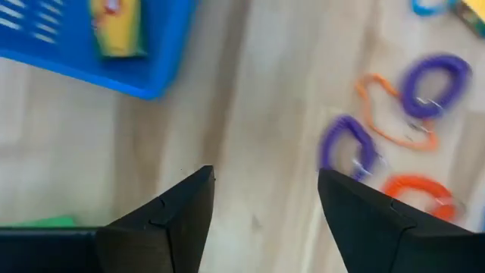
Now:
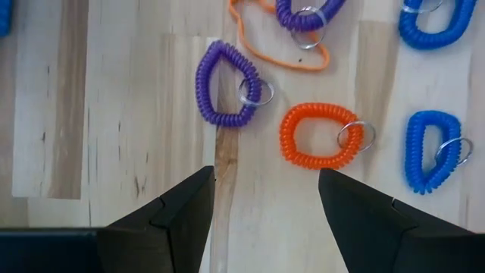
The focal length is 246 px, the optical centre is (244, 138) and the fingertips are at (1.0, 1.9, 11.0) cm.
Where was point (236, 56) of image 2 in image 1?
[356, 127]
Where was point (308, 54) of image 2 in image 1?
[417, 133]
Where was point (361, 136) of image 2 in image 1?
[451, 208]
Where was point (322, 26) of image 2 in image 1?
[437, 114]
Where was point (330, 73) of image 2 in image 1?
[433, 152]
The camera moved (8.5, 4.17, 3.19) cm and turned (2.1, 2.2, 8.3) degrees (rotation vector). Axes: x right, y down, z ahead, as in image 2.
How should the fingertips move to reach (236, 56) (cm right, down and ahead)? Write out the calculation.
In image 1: (356, 127)
Lens distortion: small
Corrected for the turn = (356, 127) rotated by (-2.1, -2.2, -8.3) degrees = (343, 121)
Parallax in x = 343 - 236 = 107 px
Pixels from centre = 343 - 244 = 99 px
Depth = (focal length * move right - pixels from centre * move ahead) / parallax = (246 * 8.5 - 99 * 3.19) / 107 = (2091 - 315.81) / 107 = 1775.19 / 107 = 16.6 cm
Right of the camera = (x - centre x) * depth / focal length = (236 - 244) * 16.6 / 246 = -0.5 cm
Down from the camera = (y - centre y) * depth / focal length = (56 - 138) * 16.6 / 246 = -5.5 cm
Offset = (right, down, depth) - fingertips = (-0.5, -5.5, 16.6) - (1.0, 1.9, 11.0) = (-1.5, -7.4, 5.6) cm
Is that point where the fingertips would close? no
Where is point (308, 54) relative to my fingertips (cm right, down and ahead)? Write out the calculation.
In image 1: (417, 133)
Lens distortion: small
Corrected for the turn = (417, 133) rotated by (-2.1, -2.2, -8.3) degrees = (401, 118)
Parallax in x = 401 - 308 = 93 px
Pixels from centre = 401 - 244 = 157 px
Depth = (focal length * move right - pixels from centre * move ahead) / parallax = (246 * 8.5 - 157 * 3.19) / 93 = (2091 - 500.83) / 93 = 1590.17 / 93 = 17.1 cm
Right of the camera = (x - centre x) * depth / focal length = (308 - 244) * 17.1 / 246 = 4.4 cm
Down from the camera = (y - centre y) * depth / focal length = (54 - 138) * 17.1 / 246 = -5.8 cm
Offset = (right, down, depth) - fingertips = (4.4, -5.8, 17.1) - (1.0, 1.9, 11.0) = (3.4, -7.7, 6.1) cm
Is that point where the fingertips would close? no
